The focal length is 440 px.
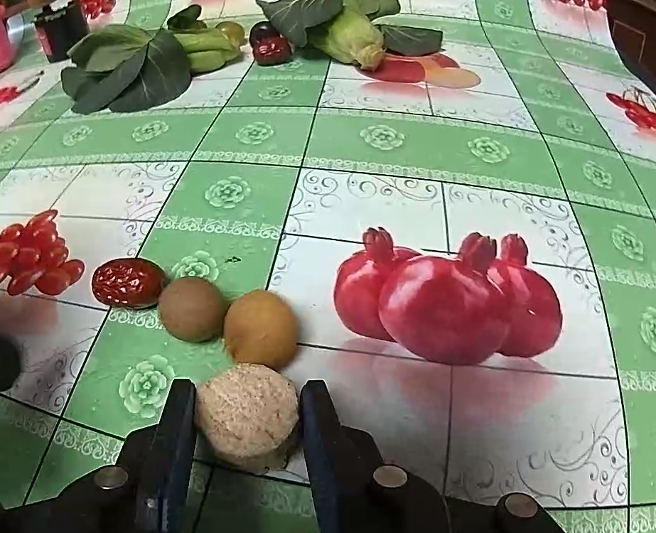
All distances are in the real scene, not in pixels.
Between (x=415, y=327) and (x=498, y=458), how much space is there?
5.3 cm

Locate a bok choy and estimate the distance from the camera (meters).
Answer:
(351,38), 0.269 meters

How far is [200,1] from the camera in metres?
0.408

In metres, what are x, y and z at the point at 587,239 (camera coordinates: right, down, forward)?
(0.122, -0.013, 0.178)

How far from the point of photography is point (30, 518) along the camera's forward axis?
2.31 inches

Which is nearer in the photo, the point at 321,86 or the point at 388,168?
the point at 388,168

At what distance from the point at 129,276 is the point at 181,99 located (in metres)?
0.173

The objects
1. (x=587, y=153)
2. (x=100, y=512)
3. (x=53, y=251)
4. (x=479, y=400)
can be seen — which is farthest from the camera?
(x=587, y=153)

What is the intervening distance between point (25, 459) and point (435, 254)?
17.0 cm

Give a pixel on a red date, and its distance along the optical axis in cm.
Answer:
(128, 281), 14.6 cm

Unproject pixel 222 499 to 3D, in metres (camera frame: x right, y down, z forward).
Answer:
(-0.028, 0.067, 0.111)

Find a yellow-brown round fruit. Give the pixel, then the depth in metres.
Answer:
(260, 327), 0.130 metres

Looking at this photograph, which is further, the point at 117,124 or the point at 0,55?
the point at 0,55

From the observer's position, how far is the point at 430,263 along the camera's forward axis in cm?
16.8

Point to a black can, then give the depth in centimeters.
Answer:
[61, 31], 35.1 centimeters

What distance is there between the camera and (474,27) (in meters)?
0.358

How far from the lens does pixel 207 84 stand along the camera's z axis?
283 mm

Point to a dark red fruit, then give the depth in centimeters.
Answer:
(271,47), 29.0 centimeters

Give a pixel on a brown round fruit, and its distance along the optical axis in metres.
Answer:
(192, 308), 0.134 metres

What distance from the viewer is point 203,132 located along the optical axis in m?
0.235

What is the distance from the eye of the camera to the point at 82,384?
0.132m

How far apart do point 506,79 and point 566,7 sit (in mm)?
194

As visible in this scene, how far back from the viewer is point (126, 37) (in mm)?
272
